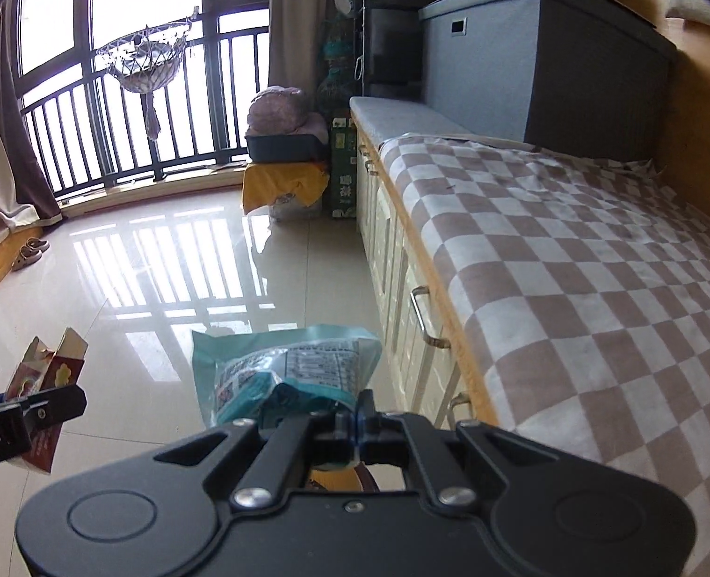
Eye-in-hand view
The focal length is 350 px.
- How far away does the spot at pixel [148, 173] sit from the point where this was shot?
- Approximately 182.2 cm
- The teal wrapper at [287, 368] — depth?
- Approximately 12.2 cm
- Tell me how far into the scene the spot at pixel [464, 271] sits, measured from the camera.
- Approximately 24.1 cm
- In the actual world, the teal wrapper at [287, 368] is how far from the spot at pixel [464, 271]?
- Approximately 16.2 cm
- Depth estimate for the spot at pixel [629, 452], please.
- Approximately 11.7 cm
- Which is nearest the camera out of the spot at pixel [319, 399] and the spot at pixel [319, 144]?
- The spot at pixel [319, 399]
- Please determine how far apart the spot at pixel [328, 428] and the spot at pixel [167, 338] are.
- Approximately 101.8 cm
- Which of the two, the spot at pixel [167, 338] or the spot at pixel [328, 428], is further from the camera?
- The spot at pixel [167, 338]
